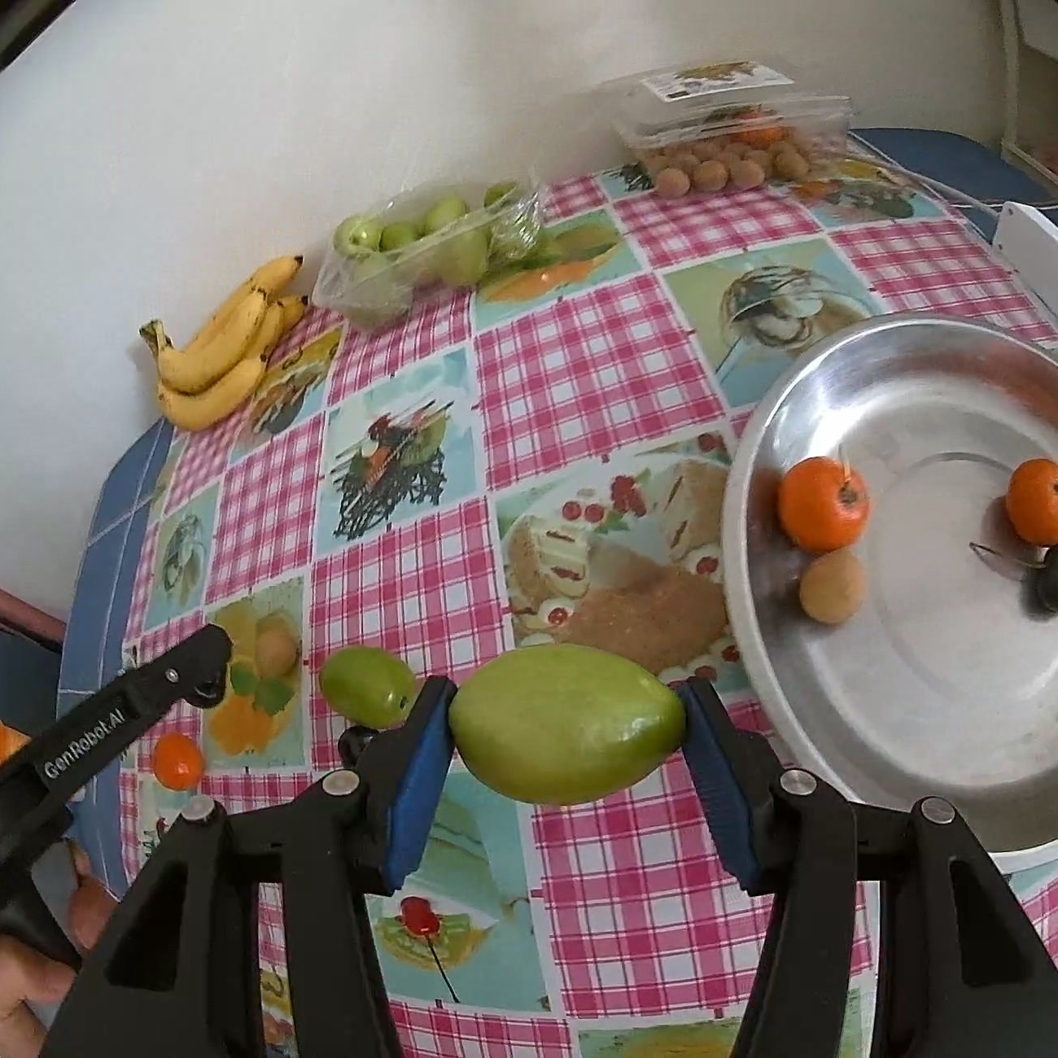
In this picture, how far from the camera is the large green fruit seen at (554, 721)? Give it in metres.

0.098 m.

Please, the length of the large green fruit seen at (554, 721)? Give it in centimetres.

5.1 cm.

